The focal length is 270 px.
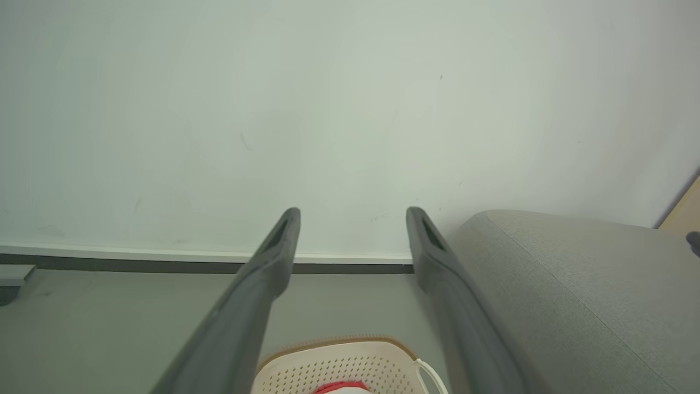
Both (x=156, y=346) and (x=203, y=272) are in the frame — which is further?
(x=203, y=272)

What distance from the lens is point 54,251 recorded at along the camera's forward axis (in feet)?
1.679

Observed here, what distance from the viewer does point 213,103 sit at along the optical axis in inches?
18.93

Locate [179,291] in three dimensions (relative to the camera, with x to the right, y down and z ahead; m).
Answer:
(-0.384, 0.186, 0.594)

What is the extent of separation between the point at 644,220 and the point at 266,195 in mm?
1576

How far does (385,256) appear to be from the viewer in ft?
2.620

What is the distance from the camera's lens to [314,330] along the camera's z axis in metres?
0.607

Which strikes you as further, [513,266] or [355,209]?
[355,209]

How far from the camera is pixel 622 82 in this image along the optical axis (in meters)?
0.700

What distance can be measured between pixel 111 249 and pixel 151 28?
17.62 inches

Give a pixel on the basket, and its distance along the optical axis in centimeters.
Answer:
[338, 366], 47.5 centimeters

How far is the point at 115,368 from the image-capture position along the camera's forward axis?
0.435 metres

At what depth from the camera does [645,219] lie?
3.647 ft

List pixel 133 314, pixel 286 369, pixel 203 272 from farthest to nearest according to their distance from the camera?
pixel 203 272 > pixel 133 314 > pixel 286 369

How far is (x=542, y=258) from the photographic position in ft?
1.698

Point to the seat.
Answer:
(573, 290)

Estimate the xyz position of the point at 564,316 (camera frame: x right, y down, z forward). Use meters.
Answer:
(0.362, 0.180, 0.439)

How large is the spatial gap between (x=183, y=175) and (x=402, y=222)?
1.758ft

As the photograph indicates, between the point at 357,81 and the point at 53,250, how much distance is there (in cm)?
70.5
